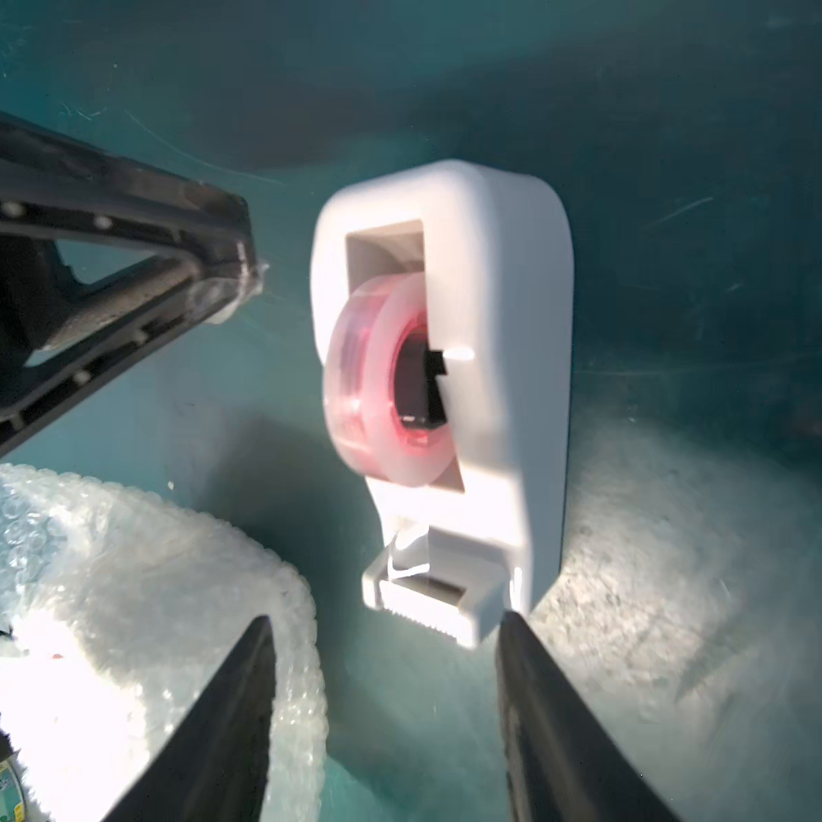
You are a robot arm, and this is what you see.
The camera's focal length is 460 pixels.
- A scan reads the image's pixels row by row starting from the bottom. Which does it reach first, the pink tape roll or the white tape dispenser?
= the pink tape roll
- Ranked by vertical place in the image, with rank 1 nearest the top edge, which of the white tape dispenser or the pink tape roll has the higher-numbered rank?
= the pink tape roll
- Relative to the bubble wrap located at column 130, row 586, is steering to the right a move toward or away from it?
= away from
